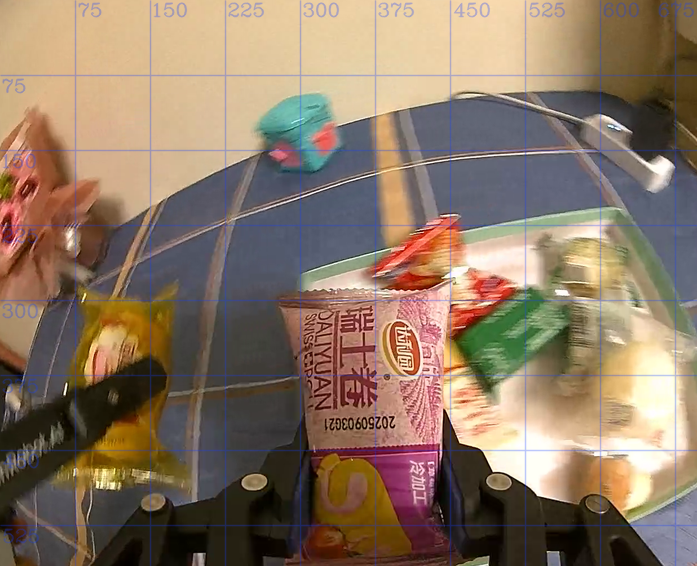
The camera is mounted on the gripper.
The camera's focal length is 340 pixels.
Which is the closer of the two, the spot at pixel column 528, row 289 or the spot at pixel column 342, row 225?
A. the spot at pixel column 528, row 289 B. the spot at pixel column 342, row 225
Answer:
A. the spot at pixel column 528, row 289
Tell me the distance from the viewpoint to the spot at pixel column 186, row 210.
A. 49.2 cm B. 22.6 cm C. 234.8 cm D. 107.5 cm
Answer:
A. 49.2 cm
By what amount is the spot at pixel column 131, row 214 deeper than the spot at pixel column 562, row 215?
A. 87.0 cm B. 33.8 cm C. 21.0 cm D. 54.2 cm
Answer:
B. 33.8 cm
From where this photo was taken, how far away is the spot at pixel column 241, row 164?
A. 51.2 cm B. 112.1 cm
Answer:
A. 51.2 cm
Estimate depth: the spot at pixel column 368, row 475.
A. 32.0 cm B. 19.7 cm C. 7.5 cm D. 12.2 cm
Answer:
C. 7.5 cm
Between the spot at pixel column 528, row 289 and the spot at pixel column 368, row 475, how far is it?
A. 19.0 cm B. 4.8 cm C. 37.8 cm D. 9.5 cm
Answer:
A. 19.0 cm
